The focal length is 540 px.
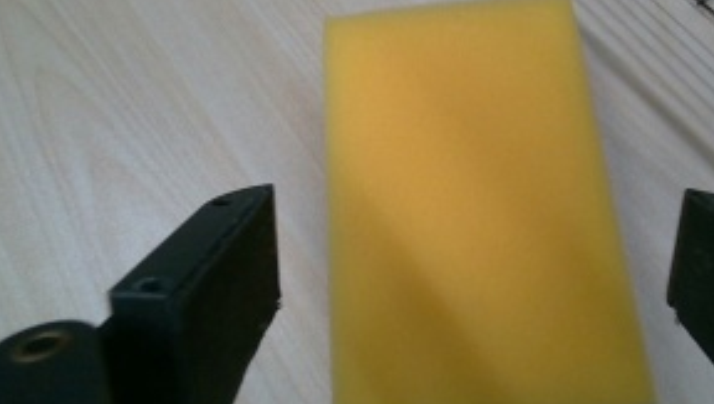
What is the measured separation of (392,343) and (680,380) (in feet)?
0.260

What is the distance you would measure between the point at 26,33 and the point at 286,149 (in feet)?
0.366

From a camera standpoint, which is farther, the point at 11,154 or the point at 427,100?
the point at 11,154

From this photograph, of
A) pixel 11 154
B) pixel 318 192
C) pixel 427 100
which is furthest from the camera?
pixel 11 154

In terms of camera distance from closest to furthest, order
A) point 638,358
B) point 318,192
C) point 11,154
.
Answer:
point 638,358 < point 318,192 < point 11,154

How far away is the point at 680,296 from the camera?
0.291ft

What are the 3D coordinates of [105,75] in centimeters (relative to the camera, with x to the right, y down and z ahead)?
(-8.6, -4.4, 19.5)

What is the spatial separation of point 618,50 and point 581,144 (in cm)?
5.7

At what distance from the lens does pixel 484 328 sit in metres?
0.120

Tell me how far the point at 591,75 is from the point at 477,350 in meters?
0.097

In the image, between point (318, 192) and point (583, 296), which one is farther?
point (318, 192)

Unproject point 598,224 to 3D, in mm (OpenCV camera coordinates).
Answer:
(57, 5, 121)

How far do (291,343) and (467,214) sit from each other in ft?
0.215

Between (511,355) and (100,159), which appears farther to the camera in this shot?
(100,159)

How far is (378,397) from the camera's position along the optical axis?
0.121 m

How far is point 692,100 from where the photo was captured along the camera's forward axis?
0.502ft

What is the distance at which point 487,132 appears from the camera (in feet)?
0.432

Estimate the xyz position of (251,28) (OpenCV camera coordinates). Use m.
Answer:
(-0.036, -0.060, 0.190)

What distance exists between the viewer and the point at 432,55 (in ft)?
0.459

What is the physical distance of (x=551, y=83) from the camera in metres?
0.132

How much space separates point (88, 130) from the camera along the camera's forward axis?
0.625 feet

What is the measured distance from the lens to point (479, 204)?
127 millimetres

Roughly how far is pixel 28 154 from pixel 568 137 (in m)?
0.173
